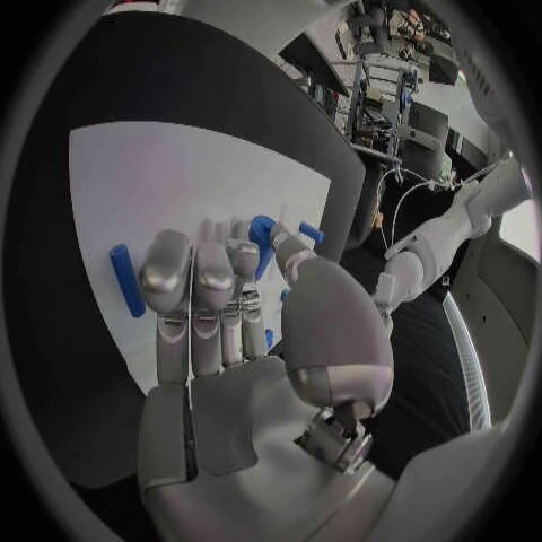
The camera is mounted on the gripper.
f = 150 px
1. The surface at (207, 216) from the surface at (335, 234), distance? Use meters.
0.436 m
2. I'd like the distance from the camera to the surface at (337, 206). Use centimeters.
38.6 cm
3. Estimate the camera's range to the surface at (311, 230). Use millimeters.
241 mm
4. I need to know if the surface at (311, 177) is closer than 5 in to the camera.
No
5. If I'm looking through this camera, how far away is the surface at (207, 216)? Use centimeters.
13.9 cm
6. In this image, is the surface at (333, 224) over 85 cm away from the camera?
No
